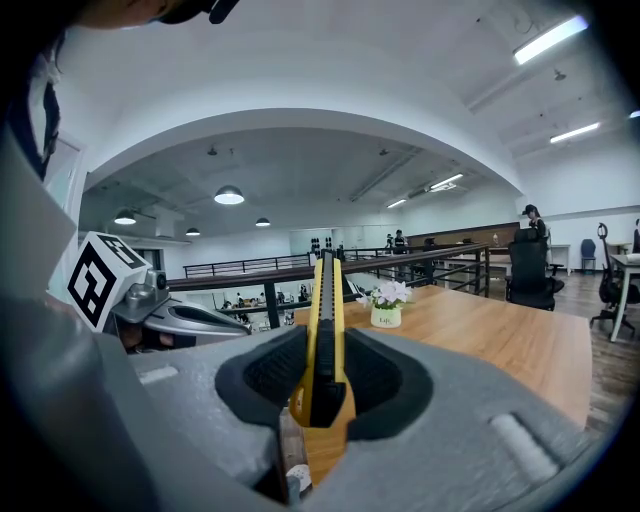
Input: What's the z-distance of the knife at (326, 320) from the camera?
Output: I'd say 4.5 in.
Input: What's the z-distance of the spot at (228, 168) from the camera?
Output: I'd say 113.4 in.
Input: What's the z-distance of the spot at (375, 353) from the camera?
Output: I'd say 2.7 in.
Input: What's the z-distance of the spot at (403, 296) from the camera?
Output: I'd say 19.7 in.
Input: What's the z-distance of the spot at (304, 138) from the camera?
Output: I'd say 97.8 in.
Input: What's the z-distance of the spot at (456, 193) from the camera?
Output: I'd say 164.9 in.
